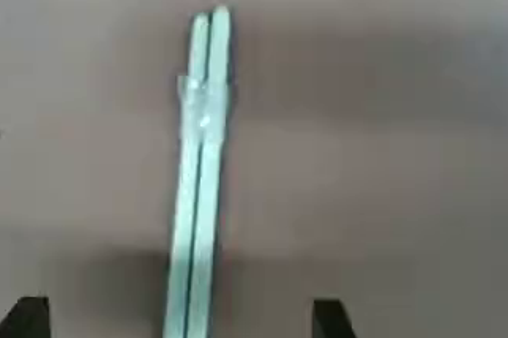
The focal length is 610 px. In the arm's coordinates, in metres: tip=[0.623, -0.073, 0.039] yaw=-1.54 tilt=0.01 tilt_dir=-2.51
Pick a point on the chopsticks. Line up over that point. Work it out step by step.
Chopsticks: at (199, 226)
Going straight down, the gripper lands at: (190, 265)
Offset right in the picture ~ 0.003 m
Offset up in the picture ~ 0.013 m
Picture right, in the arm's axes = (cos(yaw), sin(yaw)) = (cos(-1.54), sin(-1.54)) = (0.031, -1.000)
Picture up, in the arm's axes = (-sin(yaw), cos(yaw)) = (1.000, 0.031)
Move = offset right * picture right + offset up * picture up = 0.003 * (0.031, -1.000) + 0.013 * (1.000, 0.031) = (0.013, -0.003) m
New position = tip + move = (0.623, -0.073) + (0.013, -0.003) = (0.636, -0.076) m
Distance to move = sqrt(0.013**2 + (-0.003)**2) = 0.013 m
Already lined up (within 0.02 m)? 0.013 < 0.02, so yes
